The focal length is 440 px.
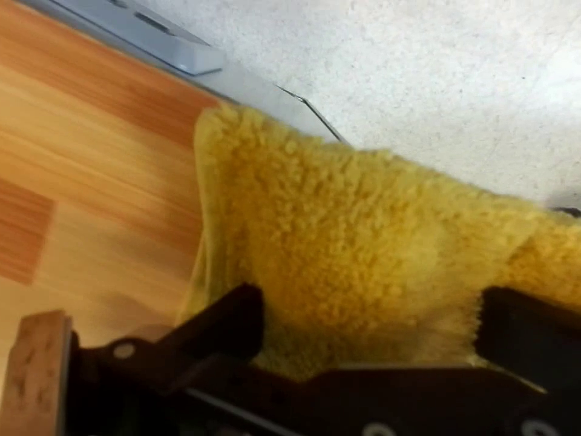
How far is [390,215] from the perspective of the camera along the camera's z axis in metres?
0.12

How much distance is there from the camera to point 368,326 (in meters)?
0.13

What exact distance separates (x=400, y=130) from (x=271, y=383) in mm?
648

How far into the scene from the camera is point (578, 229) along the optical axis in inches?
4.84

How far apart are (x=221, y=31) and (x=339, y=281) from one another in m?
0.59

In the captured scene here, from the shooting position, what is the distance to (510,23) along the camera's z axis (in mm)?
639

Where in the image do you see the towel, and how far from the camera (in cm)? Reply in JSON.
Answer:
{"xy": [366, 224], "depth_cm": 11.8}

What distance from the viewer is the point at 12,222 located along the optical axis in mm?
126

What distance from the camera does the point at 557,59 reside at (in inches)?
25.92

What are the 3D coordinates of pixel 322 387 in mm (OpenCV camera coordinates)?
(6, 33, 85)

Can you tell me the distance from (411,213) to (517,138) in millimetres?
668

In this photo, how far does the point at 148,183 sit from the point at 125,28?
0.416 ft

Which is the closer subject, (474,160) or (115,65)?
(115,65)

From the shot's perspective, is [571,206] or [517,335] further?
[571,206]

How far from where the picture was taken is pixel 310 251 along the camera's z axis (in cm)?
12.1

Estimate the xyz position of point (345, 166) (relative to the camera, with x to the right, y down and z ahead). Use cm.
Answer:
(1.4, -1.4, 11.6)

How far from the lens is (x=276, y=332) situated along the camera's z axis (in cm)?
13.3

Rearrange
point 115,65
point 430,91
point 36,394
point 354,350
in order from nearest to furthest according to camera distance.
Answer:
point 36,394 → point 115,65 → point 354,350 → point 430,91
